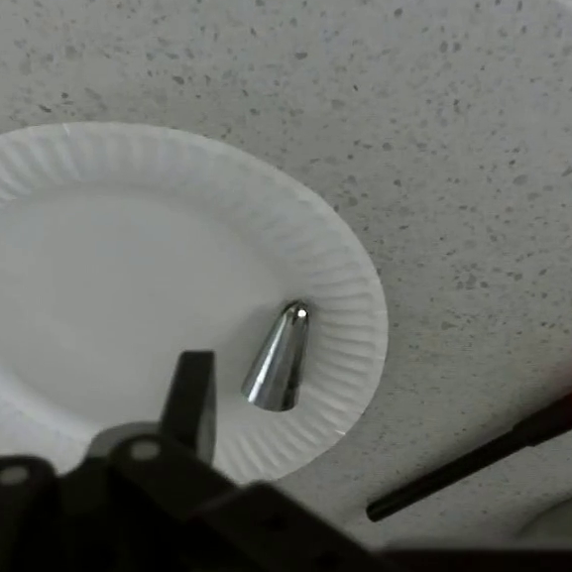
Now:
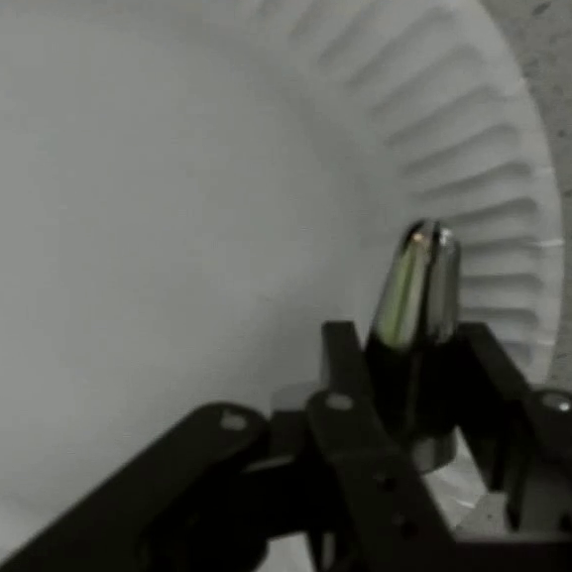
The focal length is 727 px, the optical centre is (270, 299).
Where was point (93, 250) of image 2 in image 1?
[143, 271]
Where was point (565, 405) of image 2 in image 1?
on the gripper
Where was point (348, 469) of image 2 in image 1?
on the gripper
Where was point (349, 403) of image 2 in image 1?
on the gripper
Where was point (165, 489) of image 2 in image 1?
on the gripper
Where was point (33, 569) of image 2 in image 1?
on the gripper
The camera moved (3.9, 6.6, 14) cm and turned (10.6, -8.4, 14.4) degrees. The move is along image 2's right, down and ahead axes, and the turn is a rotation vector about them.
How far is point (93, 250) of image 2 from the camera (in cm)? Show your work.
In image 1: (143, 271)
Lens distortion: small
Without the rotation = (143, 271) rotated by (-10.6, 8.4, -14.4) degrees = (263, 424)
Shift in y = 424 - 250 = 174 px
Pixels from centre = 424 - 299 = 125 px
Depth = (focal length * move down - pixels from centre * move ahead) / shift = (727 * 6.6 - 125 * 14) / 174 = (4798.2 - 1750) / 174 = 3048.2 / 174 = 17.5 cm
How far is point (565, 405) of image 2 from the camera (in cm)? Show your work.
In image 1: it moves with the camera, so can't triangulate
Estimated depth: about 12.8 cm
